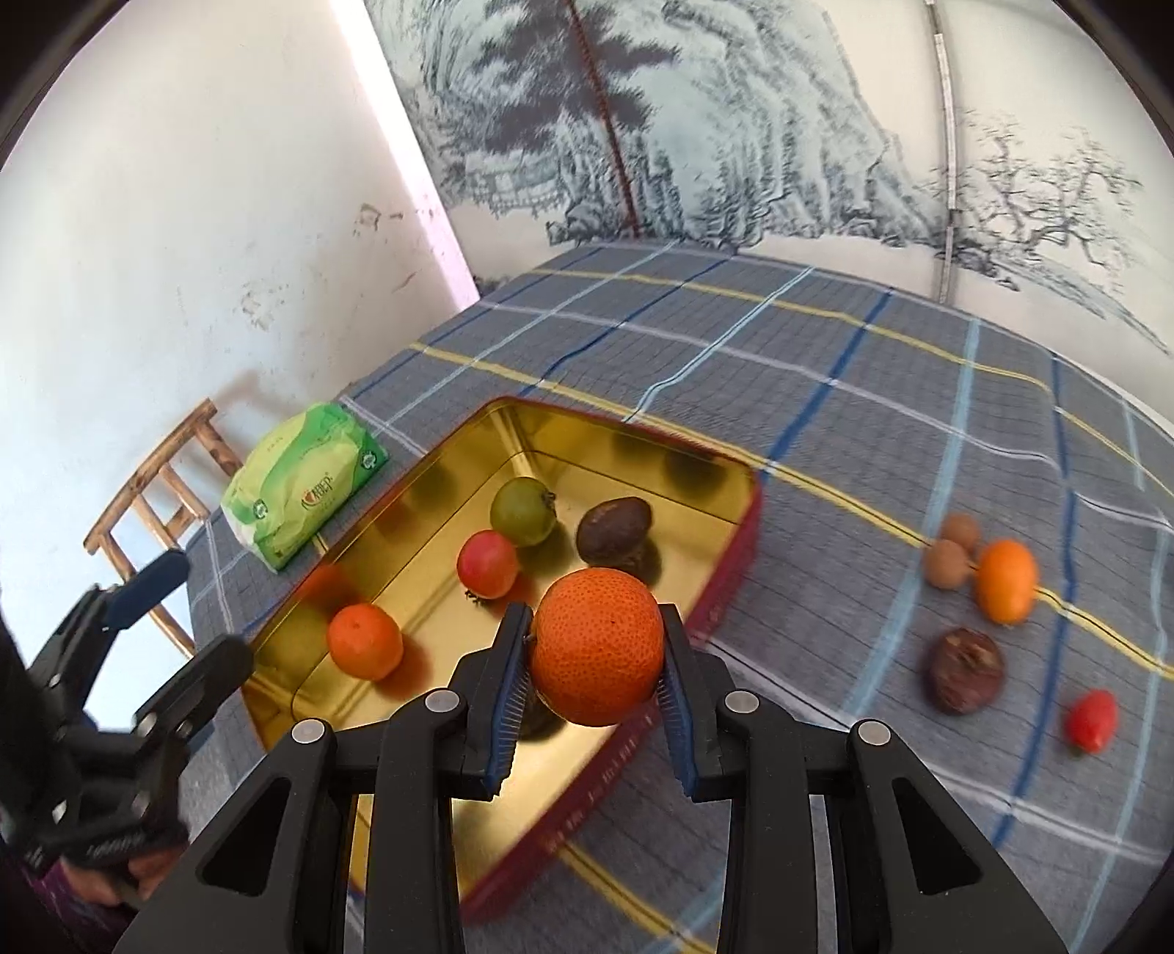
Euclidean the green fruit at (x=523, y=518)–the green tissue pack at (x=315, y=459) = 0.194 m.
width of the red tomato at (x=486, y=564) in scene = 0.031 m.
